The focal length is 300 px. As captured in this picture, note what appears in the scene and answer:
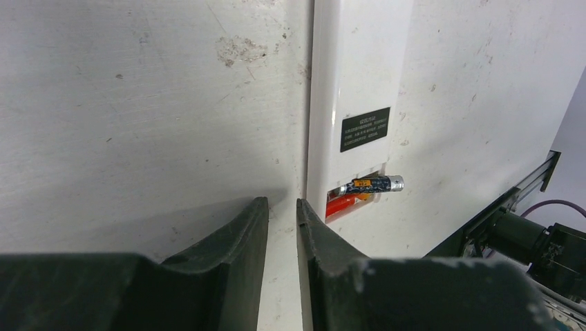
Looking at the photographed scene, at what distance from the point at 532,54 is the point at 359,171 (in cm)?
29.7

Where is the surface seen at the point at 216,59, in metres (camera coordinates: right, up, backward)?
(-0.028, 0.041, -0.112)

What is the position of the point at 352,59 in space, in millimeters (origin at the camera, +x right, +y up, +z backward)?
(27, 48, -130)

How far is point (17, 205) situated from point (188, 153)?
0.178 feet

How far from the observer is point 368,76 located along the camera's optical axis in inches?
5.51

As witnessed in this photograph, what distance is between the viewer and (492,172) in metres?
0.382

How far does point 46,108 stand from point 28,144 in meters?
0.012

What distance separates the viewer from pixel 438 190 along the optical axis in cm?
29.1

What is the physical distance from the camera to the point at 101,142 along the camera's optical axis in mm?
98

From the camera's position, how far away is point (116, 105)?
0.318ft

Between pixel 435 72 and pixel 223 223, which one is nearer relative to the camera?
pixel 223 223

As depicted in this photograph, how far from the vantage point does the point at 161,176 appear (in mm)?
115

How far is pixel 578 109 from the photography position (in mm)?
560

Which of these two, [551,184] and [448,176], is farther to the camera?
[551,184]

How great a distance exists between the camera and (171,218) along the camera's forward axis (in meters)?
0.124

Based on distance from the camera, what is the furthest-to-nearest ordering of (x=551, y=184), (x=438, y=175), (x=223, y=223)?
(x=551, y=184), (x=438, y=175), (x=223, y=223)
